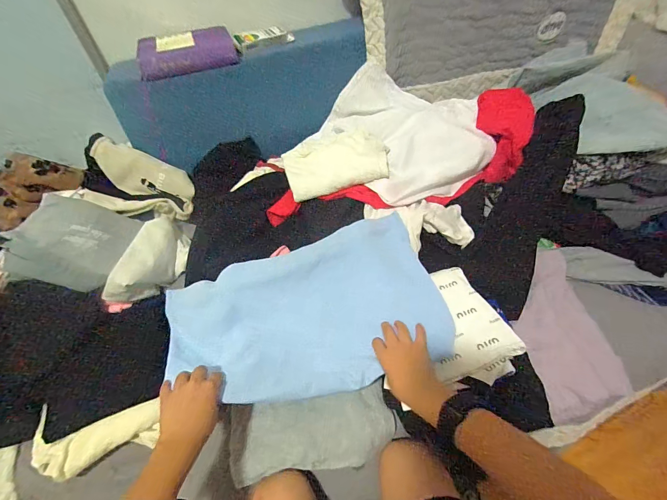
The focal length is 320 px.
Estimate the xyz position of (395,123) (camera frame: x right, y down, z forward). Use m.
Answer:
(0.135, -0.276, 0.704)

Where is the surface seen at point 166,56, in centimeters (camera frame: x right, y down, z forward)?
(-33.1, -38.4, 64.0)

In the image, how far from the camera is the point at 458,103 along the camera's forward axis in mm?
700

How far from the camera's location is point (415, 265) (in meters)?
0.561

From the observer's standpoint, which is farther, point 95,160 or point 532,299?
point 95,160

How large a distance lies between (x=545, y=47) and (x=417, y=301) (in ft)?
2.688

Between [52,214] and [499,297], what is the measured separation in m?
0.835

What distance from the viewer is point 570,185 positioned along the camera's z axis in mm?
659

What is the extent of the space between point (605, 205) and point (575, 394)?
38.5 cm

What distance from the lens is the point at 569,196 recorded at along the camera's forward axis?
66.2 cm

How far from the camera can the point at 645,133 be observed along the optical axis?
2.078ft

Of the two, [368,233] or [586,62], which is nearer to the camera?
[368,233]

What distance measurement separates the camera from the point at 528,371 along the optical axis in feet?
1.531

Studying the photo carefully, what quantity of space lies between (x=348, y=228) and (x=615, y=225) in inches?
21.15

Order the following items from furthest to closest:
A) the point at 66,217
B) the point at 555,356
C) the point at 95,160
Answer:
the point at 95,160, the point at 66,217, the point at 555,356

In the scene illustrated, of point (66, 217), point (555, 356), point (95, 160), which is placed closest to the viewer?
point (555, 356)

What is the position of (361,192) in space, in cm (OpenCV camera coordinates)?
(5.6, -11.6, 64.9)

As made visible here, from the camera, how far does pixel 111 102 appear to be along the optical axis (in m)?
0.667

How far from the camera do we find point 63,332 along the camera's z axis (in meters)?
0.592

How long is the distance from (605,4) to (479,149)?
0.578m

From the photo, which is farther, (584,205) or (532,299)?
(584,205)

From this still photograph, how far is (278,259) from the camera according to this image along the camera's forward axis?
0.590 metres

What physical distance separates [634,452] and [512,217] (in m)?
0.713
